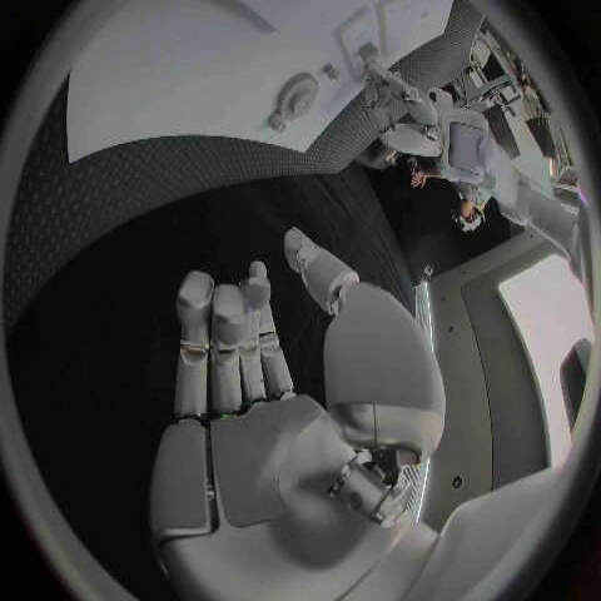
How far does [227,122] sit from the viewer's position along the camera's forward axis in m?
0.138

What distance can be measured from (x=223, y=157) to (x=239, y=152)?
27mm

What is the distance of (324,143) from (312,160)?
0.194ft

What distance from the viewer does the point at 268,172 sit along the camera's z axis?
1.011 ft

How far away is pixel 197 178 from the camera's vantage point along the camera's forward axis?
0.603 feet

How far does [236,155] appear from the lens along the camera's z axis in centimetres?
20.3

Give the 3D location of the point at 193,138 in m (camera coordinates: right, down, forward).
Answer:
(-0.111, -0.137, 0.129)

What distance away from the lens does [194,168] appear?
166 millimetres

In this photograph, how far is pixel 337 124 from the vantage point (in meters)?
0.295

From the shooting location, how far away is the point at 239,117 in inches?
5.61

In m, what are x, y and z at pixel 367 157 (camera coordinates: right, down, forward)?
(0.555, -0.906, 1.109)

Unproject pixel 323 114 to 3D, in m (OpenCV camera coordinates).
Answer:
(0.046, -0.263, 0.232)

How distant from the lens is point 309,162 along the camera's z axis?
0.400m

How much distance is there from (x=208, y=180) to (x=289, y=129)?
143mm

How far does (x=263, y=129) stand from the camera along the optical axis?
186 millimetres
